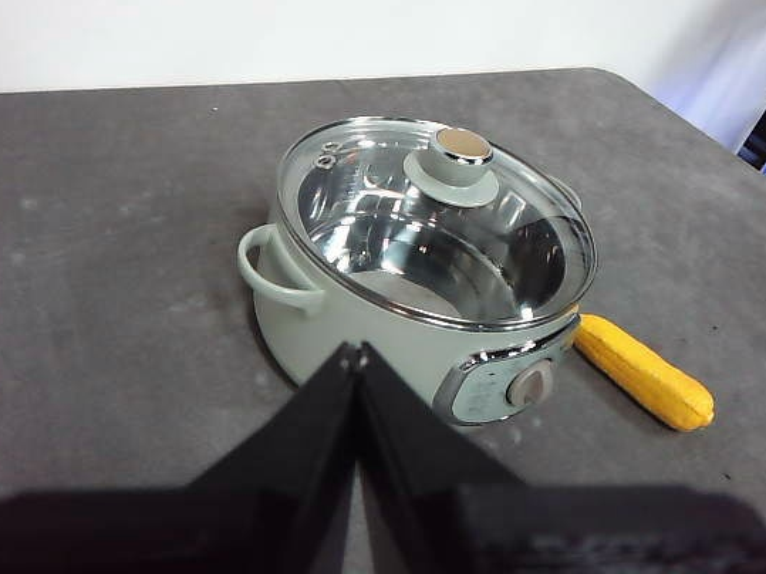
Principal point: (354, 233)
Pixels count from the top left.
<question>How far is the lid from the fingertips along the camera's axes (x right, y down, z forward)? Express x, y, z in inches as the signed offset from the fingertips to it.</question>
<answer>(3.1, -1.2, 16.8)</answer>
